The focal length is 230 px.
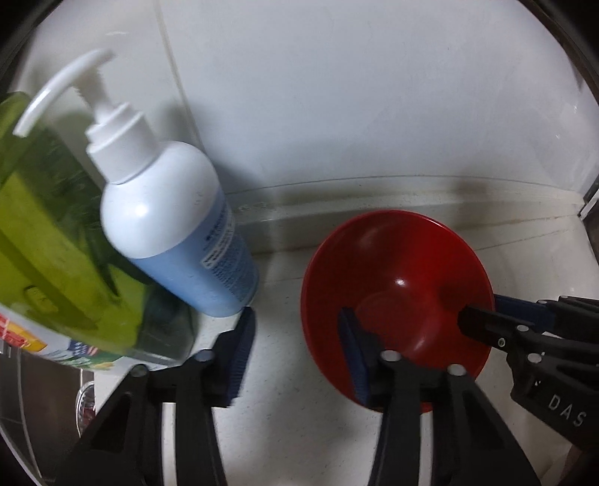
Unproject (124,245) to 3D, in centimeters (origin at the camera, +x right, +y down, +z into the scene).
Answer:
(-7.8, -0.4, 8.2)

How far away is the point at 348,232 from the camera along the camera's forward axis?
140 mm

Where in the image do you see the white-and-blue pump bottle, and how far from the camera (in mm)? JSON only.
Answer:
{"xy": [176, 224], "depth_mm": 88}

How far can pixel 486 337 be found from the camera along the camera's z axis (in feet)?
0.296

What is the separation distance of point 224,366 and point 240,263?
7.9 centimetres

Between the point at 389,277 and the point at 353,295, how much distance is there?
0.032 metres

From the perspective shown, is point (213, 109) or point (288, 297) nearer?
point (213, 109)

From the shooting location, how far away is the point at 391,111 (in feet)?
0.387

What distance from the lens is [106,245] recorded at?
0.086 m

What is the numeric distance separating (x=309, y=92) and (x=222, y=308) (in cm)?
15.1

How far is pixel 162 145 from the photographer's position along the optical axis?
0.266 feet

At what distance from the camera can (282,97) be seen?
10.8cm

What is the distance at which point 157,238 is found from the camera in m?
0.086

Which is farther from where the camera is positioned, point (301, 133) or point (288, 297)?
point (288, 297)

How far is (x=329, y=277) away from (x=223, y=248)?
6.6 centimetres

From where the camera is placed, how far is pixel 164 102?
9.5 centimetres

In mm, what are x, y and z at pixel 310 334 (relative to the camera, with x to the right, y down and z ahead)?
(6, 39, 108)
